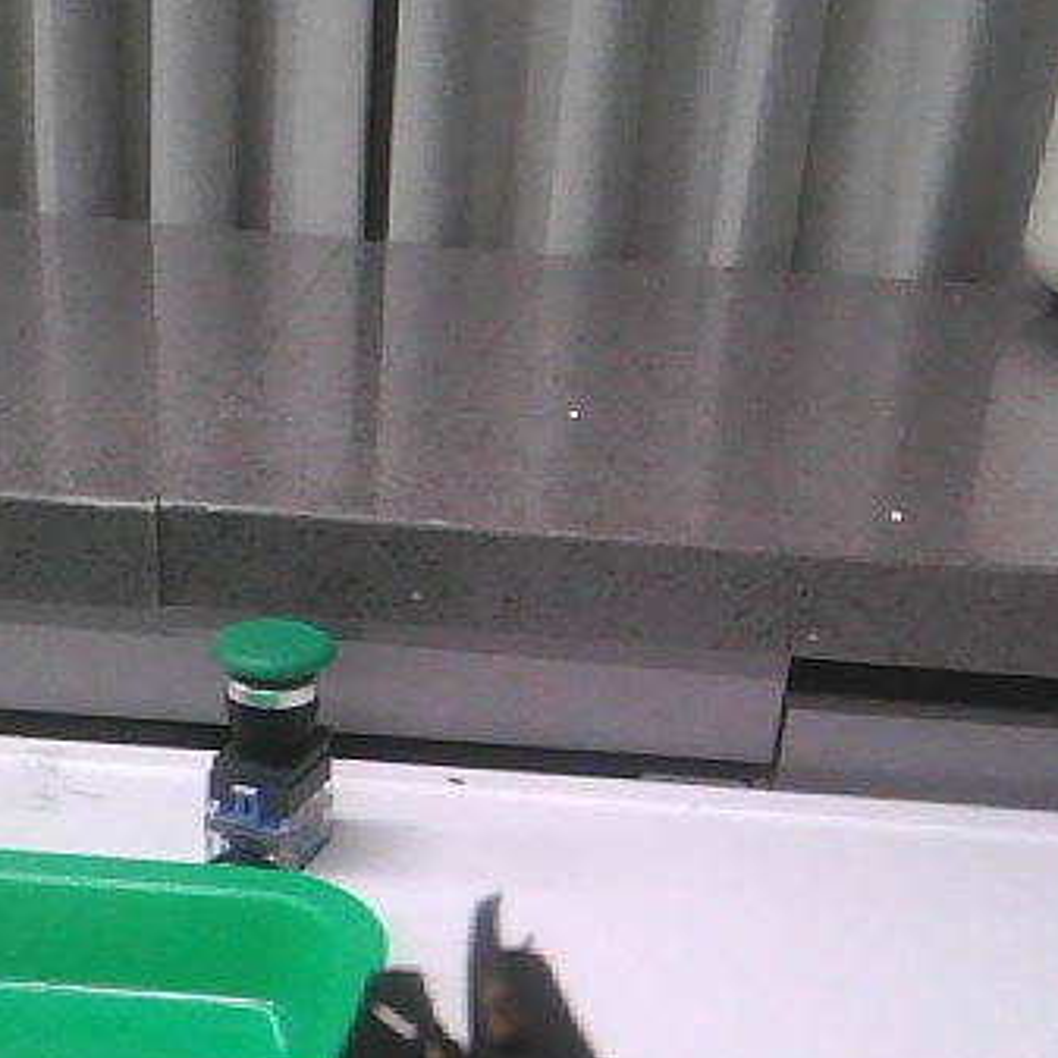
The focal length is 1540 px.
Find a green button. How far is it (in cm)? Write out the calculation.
Location: (287, 651)
Edges: (215, 651), (334, 651)
Apparent size = 334 - 215 = 119 px
True size ≈ 3.6 cm
Distance = focal length × true size / apparent size = 1540 × 3.6 / 119 = 46.6 cm
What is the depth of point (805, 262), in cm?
112.7
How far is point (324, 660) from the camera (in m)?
0.468
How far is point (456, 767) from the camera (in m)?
0.564
